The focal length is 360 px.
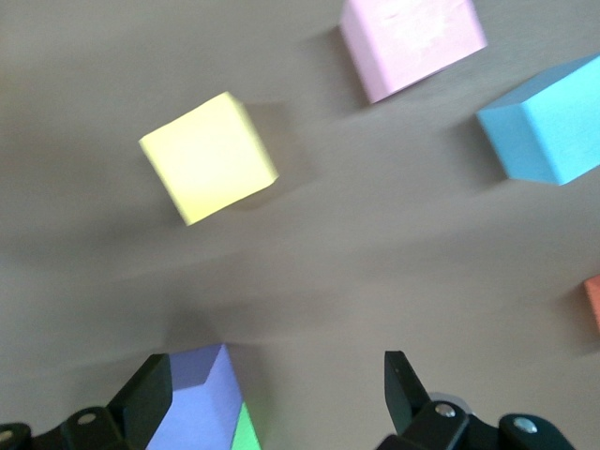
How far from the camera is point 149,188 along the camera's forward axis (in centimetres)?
28.6

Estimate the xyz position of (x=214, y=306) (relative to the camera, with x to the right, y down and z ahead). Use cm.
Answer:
(-7.4, 6.7, 30.6)

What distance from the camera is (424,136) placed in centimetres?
27.8

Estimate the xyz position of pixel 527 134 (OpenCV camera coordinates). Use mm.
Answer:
(145, -59, 231)

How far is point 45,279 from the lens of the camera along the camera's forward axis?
303 millimetres

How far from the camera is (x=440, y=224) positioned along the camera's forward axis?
0.291m

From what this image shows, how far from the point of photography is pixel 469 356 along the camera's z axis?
1.029ft

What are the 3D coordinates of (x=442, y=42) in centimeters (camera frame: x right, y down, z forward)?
(8.3, -10.8, 21.2)

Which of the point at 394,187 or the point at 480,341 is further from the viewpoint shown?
the point at 480,341

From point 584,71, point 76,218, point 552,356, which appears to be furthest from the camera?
point 552,356

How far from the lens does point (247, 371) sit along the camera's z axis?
31.9cm

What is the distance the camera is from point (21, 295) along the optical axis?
0.307 meters

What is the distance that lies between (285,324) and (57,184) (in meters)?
0.217

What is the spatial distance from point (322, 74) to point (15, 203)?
0.266 meters

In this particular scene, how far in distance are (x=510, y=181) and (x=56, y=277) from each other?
1.245 feet

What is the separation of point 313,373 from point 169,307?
0.137 metres

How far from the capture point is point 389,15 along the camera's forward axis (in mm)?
209

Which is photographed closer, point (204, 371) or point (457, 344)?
point (204, 371)

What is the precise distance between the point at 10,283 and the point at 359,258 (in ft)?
0.967

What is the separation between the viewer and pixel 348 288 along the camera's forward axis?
30.2 cm

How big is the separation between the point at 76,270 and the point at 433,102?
31.8 centimetres

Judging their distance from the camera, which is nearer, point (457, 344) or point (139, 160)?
point (139, 160)

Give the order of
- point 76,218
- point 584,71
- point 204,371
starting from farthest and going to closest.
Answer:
point 76,218 → point 204,371 → point 584,71
